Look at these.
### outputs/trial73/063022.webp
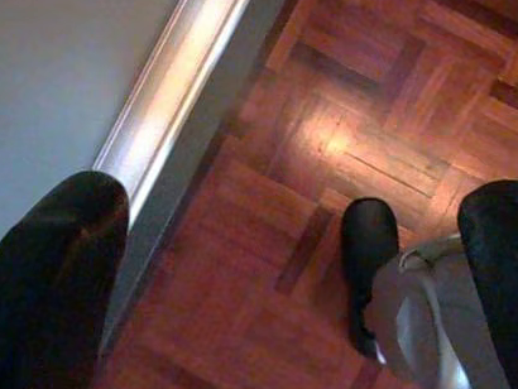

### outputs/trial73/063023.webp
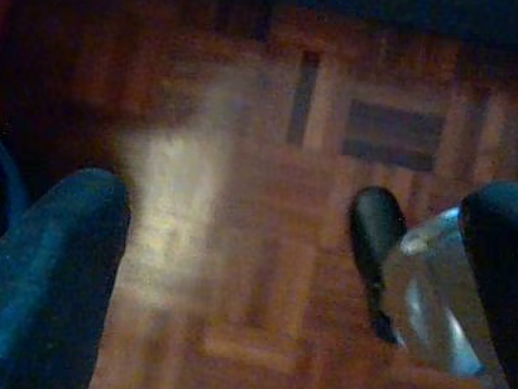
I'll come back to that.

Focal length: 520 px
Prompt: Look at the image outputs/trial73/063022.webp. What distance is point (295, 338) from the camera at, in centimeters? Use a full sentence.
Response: Relative to the camera, point (295, 338) sits at a depth of 63.8 cm.

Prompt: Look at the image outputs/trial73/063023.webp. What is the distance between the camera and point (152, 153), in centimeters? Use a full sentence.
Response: The image puts point (152, 153) at a depth of 66.8 cm.

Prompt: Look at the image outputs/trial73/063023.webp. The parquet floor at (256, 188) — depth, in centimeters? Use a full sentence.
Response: The range from the camera to the parquet floor at (256, 188) is 66.4 cm.

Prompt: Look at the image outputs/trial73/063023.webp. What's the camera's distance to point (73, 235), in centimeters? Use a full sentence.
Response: The estimated depth of point (73, 235) from the camera is 7.3 cm.

